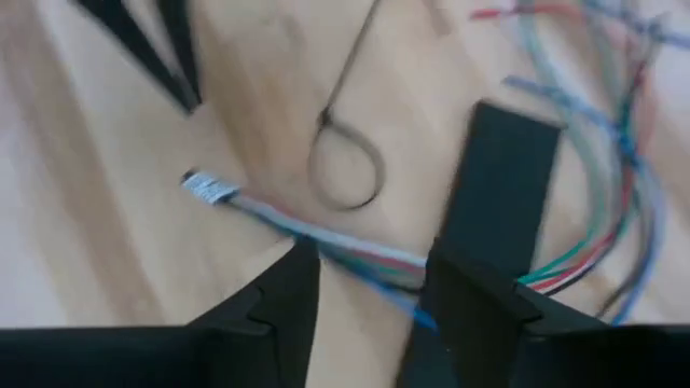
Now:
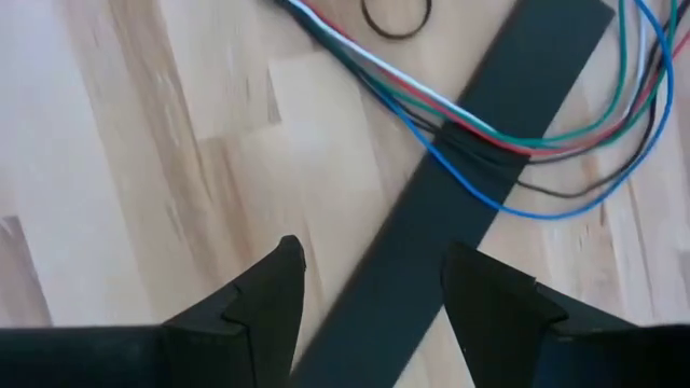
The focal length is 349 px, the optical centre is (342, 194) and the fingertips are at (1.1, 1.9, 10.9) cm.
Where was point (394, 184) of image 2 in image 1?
[391, 360]
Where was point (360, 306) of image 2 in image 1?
out of view
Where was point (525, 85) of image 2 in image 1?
[497, 219]
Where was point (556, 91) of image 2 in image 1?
[532, 212]
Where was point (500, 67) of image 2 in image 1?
[466, 208]
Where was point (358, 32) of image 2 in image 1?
[318, 214]
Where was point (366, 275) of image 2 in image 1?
out of view
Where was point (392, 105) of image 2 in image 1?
[366, 278]
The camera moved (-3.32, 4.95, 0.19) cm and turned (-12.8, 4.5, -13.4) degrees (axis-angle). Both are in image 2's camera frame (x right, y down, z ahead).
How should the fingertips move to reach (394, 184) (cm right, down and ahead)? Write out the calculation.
Same point in image 1: (391, 360)
Lens distortion: small
Without the rotation = (391, 360) rotated by (12.8, -4.5, 13.4) degrees = (333, 275)
Parallax in y = 275 − 184 = 91 px
Pixels from centre = 275 − 194 = 81 px
Depth = (focal length × move down − pixels from centre × move ahead) ÷ parallax = (349 × 4.95 − 81 × 0.19) ÷ 91 = (1727.55 − 15.39) ÷ 91 = 1712.16 ÷ 91 = 18.8 cm
Right of the camera = (x − centre x) × depth ÷ focal length = (394 − 342) × 18.8 ÷ 349 = 2.8 cm
Down from the camera = (y − centre y) × depth ÷ focal length = (184 − 194) × 18.8 ÷ 349 = -0.5 cm
From the fingertips = (right, down, depth) − fingertips = (2.8, -0.5, 18.8) − (1.1, 1.9, 10.9) = (1.7, -2.4, 7.9) cm
Between the fingers? no
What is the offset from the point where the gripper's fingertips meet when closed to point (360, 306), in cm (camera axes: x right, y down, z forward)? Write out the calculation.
Same point in image 1: out of view, so can't triangulate
Depth by eye ≈ 18.8 cm
Right of the camera = (x − centre x) × depth ÷ focal length = (360 − 342) × 18.8 ÷ 349 = 1.0 cm
Down from the camera = (y − centre y) × depth ÷ focal length = (306 − 194) × 18.8 ÷ 349 = 6.0 cm
From the fingertips = (right, down, depth) − fingertips = (1.0, 6.0, 18.8) − (1.1, 1.9, 10.9) = (-0.1, 4.1, 7.9) cm
Between the fingers? no
